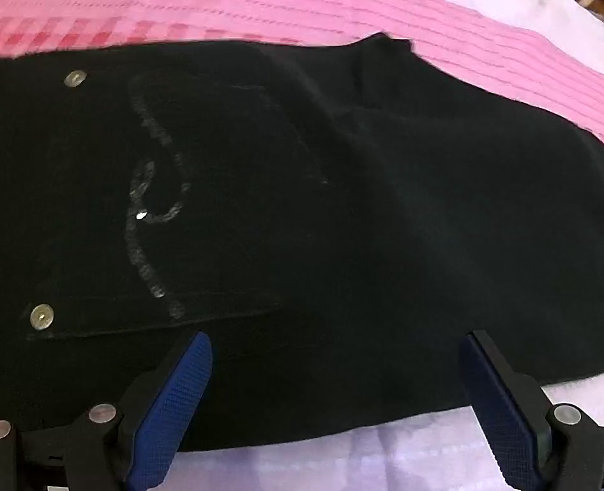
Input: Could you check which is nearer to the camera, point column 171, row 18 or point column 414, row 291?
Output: Point column 414, row 291, it seems.
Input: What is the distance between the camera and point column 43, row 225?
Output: Looks like 138 mm.
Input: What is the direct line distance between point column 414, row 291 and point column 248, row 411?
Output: 94 mm or so.
